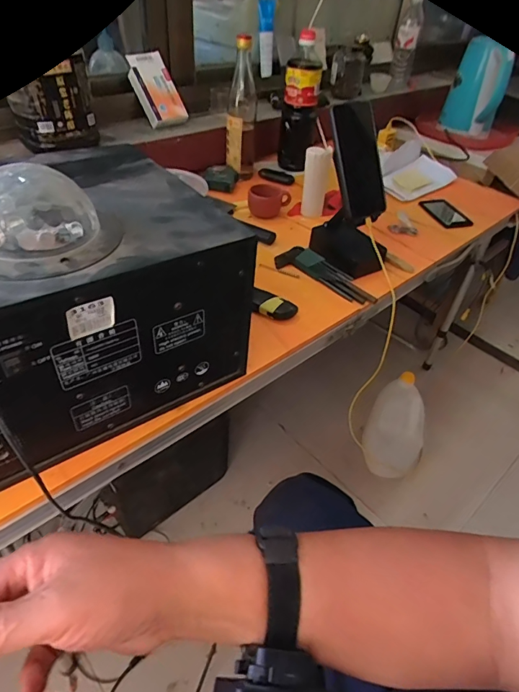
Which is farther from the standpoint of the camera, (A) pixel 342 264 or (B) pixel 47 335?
(A) pixel 342 264

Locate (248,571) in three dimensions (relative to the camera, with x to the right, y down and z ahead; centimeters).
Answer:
(-0.7, 13.8, 26.2)

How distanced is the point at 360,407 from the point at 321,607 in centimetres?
86.3

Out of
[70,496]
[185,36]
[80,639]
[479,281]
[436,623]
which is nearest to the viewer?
[80,639]

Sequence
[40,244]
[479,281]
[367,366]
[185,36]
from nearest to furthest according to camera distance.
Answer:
1. [40,244]
2. [185,36]
3. [479,281]
4. [367,366]

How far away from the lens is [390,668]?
26.3cm

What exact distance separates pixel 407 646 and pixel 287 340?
37.5 centimetres

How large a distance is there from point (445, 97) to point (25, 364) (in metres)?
1.516

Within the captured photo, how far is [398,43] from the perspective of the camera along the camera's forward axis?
1.247m

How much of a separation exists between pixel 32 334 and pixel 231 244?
181 mm

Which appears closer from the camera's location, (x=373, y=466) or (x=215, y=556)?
(x=215, y=556)

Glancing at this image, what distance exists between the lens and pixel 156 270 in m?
0.355

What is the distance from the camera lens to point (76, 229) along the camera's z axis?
340 mm

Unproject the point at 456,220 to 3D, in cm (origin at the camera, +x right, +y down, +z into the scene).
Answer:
(38.1, -24.3, 82.5)

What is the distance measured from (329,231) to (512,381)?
86.3 cm

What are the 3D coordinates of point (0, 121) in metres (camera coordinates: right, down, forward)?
(-0.453, -0.393, 0.746)

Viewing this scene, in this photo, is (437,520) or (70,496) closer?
(70,496)

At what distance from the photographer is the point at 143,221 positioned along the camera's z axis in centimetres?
39.7

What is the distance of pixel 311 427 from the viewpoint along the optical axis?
115.8 centimetres

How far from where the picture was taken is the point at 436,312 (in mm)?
1365

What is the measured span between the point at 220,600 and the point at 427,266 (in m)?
0.640

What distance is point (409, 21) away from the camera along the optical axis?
1210mm

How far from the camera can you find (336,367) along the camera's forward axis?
120.0 centimetres
